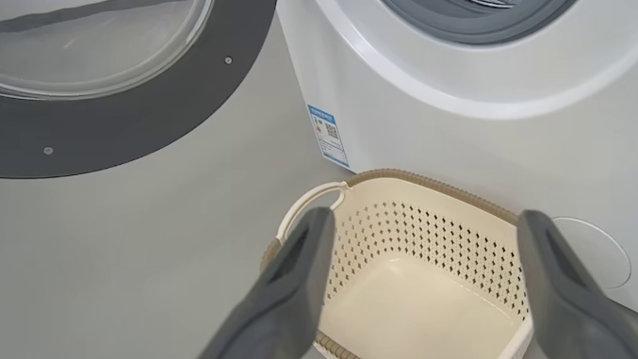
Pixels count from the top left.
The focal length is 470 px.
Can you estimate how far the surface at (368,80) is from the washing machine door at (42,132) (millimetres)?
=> 341 mm.
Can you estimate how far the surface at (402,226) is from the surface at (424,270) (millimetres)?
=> 64 mm.
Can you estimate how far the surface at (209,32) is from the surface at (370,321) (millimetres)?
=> 376 mm.
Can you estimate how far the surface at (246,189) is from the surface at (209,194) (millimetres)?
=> 64 mm.
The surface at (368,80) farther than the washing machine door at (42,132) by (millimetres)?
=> 103 mm.
